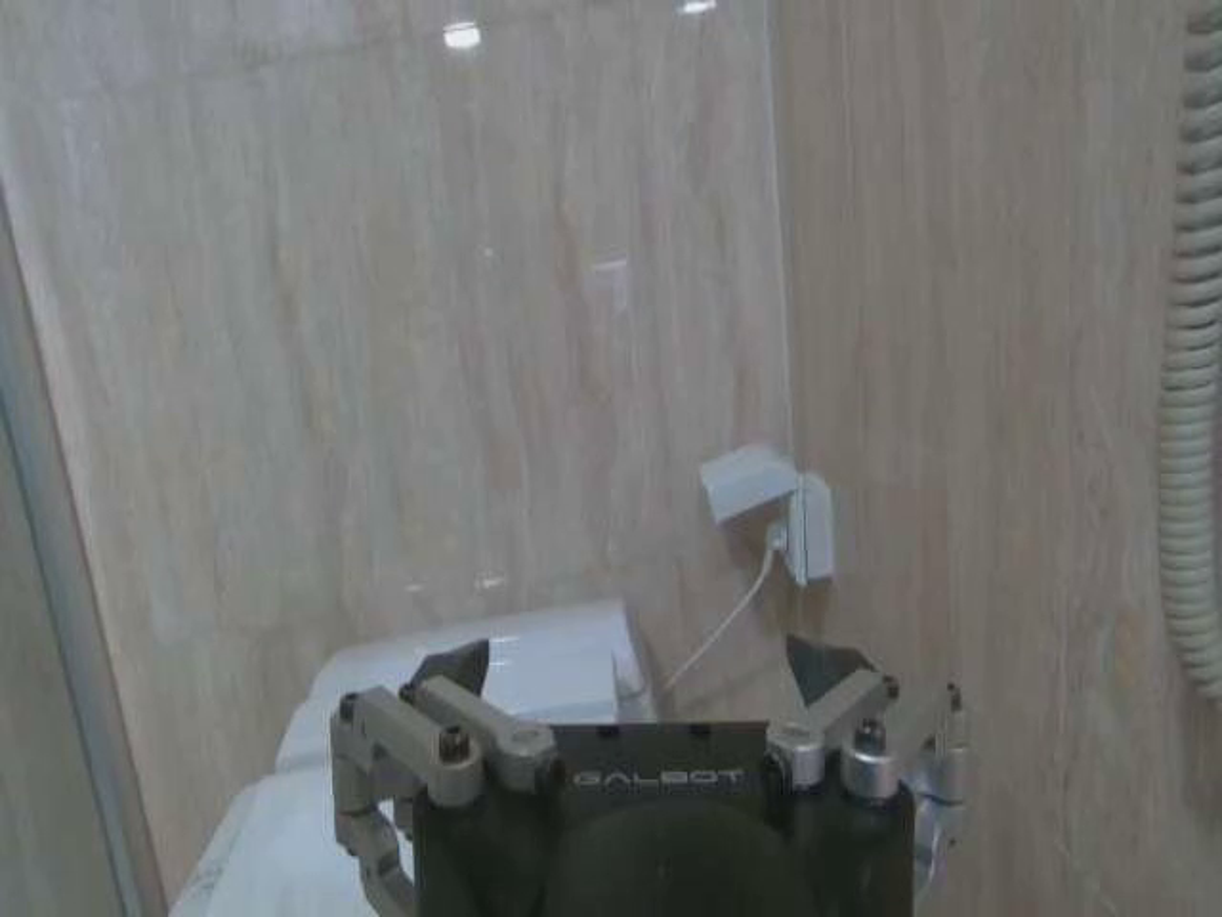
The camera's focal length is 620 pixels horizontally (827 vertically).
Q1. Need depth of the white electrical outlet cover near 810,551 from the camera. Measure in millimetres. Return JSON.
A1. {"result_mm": 799}

